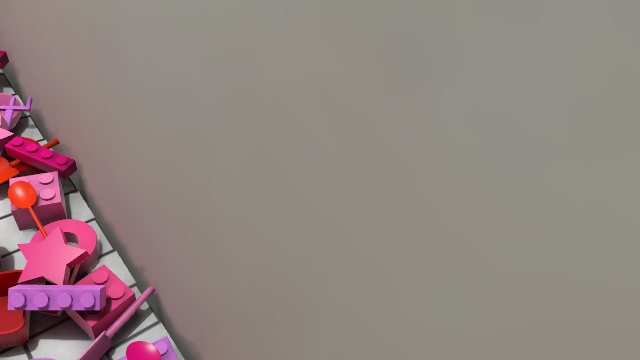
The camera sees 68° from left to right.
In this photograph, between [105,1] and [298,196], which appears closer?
[298,196]

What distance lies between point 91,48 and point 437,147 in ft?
1.311

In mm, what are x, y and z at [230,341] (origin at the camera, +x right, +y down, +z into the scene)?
(-87, 158, 467)

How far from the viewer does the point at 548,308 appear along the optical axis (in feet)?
0.528

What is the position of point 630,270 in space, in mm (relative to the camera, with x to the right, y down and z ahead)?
(87, 25, 134)

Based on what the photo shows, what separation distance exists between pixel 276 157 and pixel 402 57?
113mm

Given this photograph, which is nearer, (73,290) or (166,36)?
(166,36)

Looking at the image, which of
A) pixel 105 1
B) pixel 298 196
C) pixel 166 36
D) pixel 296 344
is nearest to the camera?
pixel 298 196

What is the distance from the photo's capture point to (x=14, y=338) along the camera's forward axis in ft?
1.902

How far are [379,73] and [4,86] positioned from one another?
0.965 m

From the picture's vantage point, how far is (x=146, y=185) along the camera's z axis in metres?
0.487

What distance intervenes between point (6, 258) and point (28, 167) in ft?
0.509

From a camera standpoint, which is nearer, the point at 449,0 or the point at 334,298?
the point at 449,0

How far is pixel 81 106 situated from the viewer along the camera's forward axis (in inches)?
22.70

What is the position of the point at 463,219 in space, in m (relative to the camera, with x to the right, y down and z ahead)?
(0.053, 0.014, 0.175)

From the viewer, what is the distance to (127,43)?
1.228ft

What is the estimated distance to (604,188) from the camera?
131 millimetres

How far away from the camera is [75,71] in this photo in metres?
0.535

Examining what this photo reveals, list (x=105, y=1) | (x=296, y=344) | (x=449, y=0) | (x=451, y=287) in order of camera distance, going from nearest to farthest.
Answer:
(x=449, y=0)
(x=451, y=287)
(x=296, y=344)
(x=105, y=1)

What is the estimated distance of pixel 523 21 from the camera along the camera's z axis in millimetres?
131

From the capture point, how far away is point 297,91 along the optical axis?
225 millimetres

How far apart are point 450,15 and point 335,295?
17.2 cm

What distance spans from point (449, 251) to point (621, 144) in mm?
78
